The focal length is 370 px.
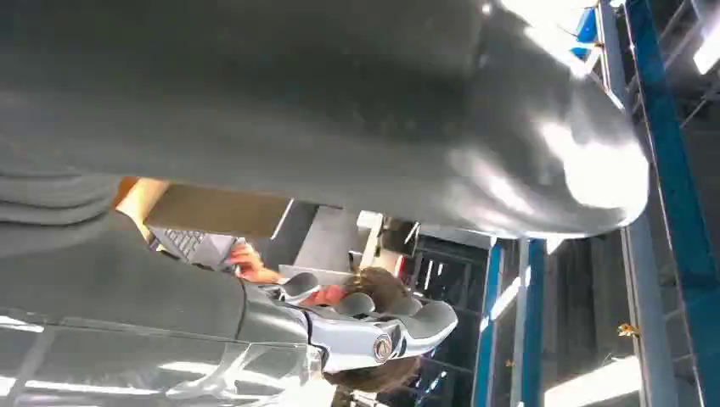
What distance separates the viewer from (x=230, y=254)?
82.6 cm

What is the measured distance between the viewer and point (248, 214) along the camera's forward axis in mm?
498

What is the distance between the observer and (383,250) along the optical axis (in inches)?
128.82

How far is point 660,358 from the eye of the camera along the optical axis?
1994 mm

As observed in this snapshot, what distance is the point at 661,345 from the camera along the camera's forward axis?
2.021 m

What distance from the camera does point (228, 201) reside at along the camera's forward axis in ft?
1.733

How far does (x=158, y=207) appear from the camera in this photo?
57.0 cm

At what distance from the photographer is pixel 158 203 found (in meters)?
0.574

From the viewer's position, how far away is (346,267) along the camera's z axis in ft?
9.690

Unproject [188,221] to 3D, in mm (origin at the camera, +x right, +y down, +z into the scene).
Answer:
(-248, 22, 527)
